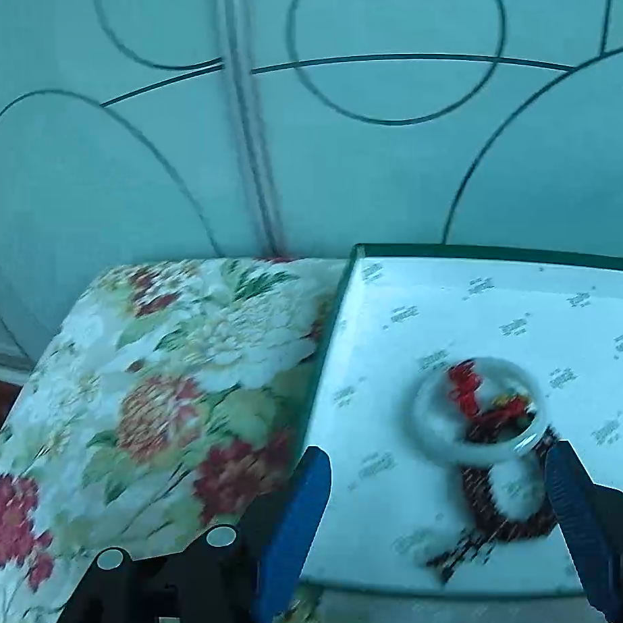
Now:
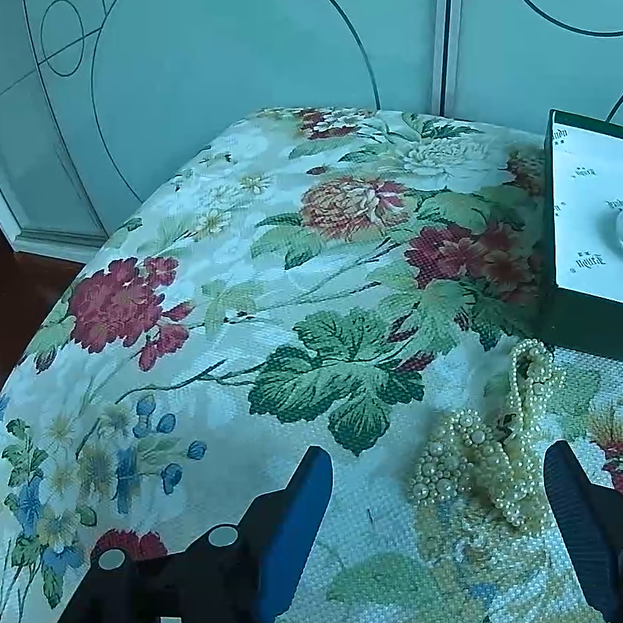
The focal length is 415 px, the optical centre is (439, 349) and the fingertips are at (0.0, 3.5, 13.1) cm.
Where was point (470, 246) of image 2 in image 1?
[250, 467]
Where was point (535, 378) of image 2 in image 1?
out of view
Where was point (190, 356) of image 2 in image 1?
[57, 584]
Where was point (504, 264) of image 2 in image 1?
[282, 486]
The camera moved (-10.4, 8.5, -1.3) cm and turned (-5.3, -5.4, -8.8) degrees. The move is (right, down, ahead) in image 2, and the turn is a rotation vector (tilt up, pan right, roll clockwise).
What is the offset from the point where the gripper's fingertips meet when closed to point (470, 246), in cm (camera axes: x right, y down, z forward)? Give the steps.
Match in image 1: (250, 467)
Lens distortion: too large to triangulate
Depth ≈ 22.1 cm
Right of the camera = (x − centre x) × depth / focal length = (470 − 439) × 22.1 / 415 = 1.7 cm
Down from the camera = (y − centre y) × depth / focal length = (246 − 349) × 22.1 / 415 = -5.5 cm
From the fingertips = (right, down, depth) − fingertips = (1.7, -5.5, 22.1) − (0.0, 3.5, 13.1) = (1.7, -9.0, 9.0) cm
Between the fingers? no
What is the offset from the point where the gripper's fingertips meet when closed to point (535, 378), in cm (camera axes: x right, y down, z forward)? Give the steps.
Match in image 1: out of view, so can't triangulate
Depth ≈ 16.2 cm
Right of the camera = (x − centre x) × depth / focal length = (535 − 439) × 16.2 / 415 = 3.7 cm
Down from the camera = (y − centre y) × depth / focal length = (378 − 349) × 16.2 / 415 = 1.1 cm
From the fingertips = (right, down, depth) − fingertips = (3.7, 1.1, 16.2) − (0.0, 3.5, 13.1) = (3.7, -2.4, 3.1) cm
Between the fingers? no
